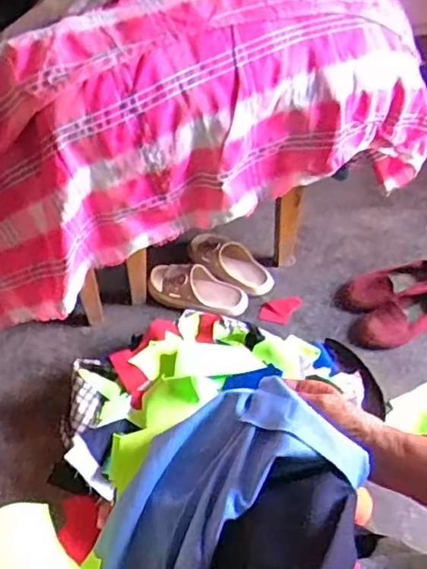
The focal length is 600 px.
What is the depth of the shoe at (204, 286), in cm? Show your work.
Edges: (147, 281), (248, 296)
Real size across the line of sight ~ 22.1 cm
Size in pixels = sqrt((248 - 147)**2 + (296 - 281)**2) = 102 px
Distance = focal length * real size / size in pixels = 600 * 22.1 / 102 = 130.0 cm
